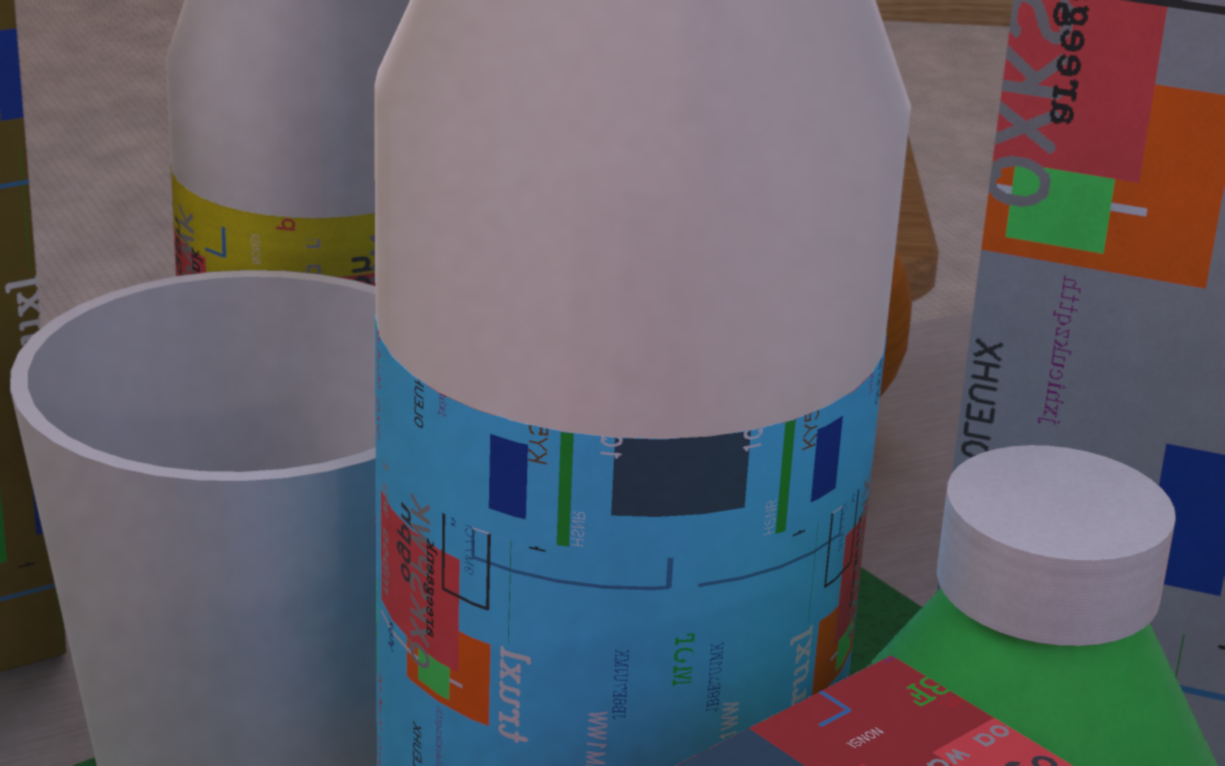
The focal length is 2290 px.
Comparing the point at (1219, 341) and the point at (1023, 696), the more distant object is the point at (1219, 341).
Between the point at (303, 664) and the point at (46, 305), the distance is 78.9 in.
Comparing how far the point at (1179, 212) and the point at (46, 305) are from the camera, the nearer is the point at (1179, 212).
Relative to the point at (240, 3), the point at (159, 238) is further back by 80.9 in.
